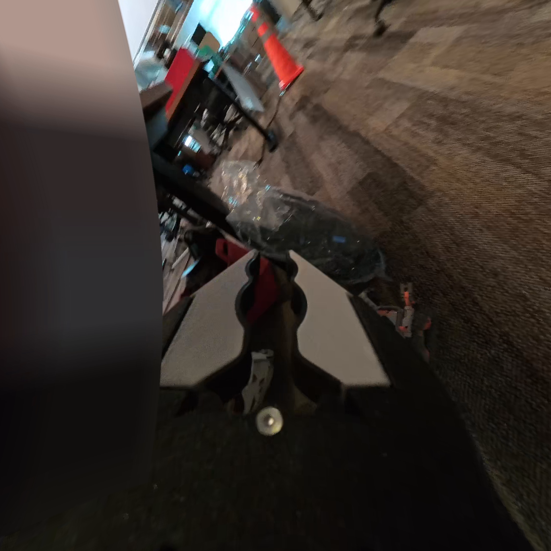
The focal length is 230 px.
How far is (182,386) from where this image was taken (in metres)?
0.063

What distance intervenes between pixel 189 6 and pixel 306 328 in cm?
783.8

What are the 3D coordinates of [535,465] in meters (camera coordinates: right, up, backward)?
(0.408, -0.297, -0.362)

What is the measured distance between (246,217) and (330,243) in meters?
0.237

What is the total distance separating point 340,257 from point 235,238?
30.7 cm

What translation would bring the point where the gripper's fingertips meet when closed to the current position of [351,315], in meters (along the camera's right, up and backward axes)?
(0.029, -0.029, 0.066)

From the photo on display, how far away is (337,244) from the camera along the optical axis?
0.626 metres

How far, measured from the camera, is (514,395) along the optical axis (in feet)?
1.339

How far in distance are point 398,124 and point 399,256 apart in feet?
2.119

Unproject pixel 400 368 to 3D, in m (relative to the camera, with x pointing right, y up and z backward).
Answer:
(0.037, -0.027, -0.068)

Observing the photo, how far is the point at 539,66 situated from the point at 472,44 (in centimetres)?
35.6

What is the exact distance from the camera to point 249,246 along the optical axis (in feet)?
1.883

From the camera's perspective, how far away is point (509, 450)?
0.387m

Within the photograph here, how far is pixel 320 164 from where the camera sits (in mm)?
1286

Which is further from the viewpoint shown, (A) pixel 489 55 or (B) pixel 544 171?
(A) pixel 489 55

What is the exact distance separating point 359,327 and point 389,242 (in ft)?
2.420

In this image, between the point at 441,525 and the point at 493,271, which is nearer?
the point at 441,525

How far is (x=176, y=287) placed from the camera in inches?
83.04

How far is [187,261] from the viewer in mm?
2384

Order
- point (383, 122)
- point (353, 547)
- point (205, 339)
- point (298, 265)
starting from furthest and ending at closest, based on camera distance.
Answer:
point (383, 122) → point (298, 265) → point (205, 339) → point (353, 547)

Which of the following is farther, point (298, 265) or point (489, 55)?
point (489, 55)

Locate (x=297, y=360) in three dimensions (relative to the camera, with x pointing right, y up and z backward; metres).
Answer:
(0.007, -0.028, -0.075)

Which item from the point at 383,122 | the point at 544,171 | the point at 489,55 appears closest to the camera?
the point at 544,171

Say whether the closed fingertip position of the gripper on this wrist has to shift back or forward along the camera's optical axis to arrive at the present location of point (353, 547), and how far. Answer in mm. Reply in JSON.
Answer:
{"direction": "back", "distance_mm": 116}

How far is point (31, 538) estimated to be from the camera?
0.040 metres

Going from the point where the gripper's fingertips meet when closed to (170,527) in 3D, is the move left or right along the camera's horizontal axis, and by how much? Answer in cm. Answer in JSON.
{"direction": "left", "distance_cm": 1.8}

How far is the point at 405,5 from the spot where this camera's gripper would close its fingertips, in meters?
2.191
